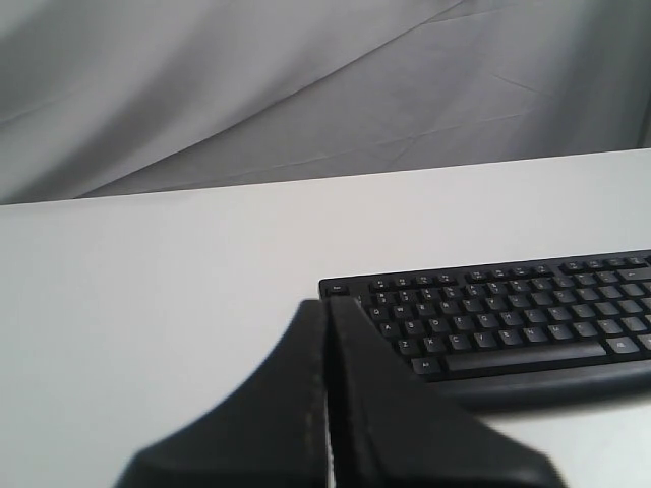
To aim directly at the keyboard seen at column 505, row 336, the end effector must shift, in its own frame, down.
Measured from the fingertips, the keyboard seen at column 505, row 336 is 273 millimetres away.
